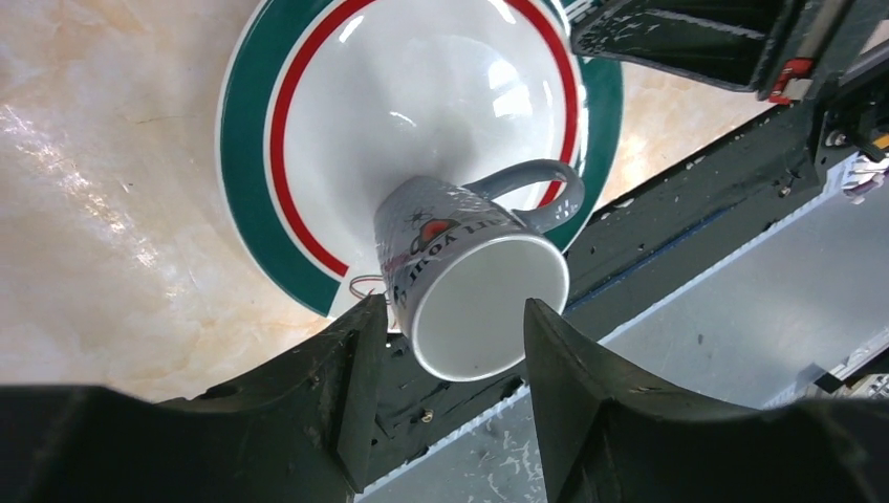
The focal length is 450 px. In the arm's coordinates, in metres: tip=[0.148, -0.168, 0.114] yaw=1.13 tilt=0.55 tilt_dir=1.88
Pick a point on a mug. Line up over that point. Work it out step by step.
Mug: at (471, 261)
Where the gripper would land: (438, 293)
Offset right in the picture ≈ 0.013 m
Offset up in the picture ≈ 0.010 m
Picture right, in the arm's axes = (cos(yaw), sin(yaw)) = (cos(1.13), sin(1.13)) = (0.427, 0.904)
Picture up, in the arm's axes = (-sin(yaw), cos(yaw)) = (-0.904, 0.427)
Move = offset right · picture right + offset up · picture up = 0.013 · (0.427, 0.904) + 0.010 · (-0.904, 0.427) = (-0.003, 0.016) m
Target = tip + move = (0.148, -0.168) + (-0.003, 0.016) = (0.145, -0.152) m
Distance to move = √((-0.003)² + 0.016²) = 0.016 m
Already lined up (within 0.02 m)? 0.016 < 0.02, so yes
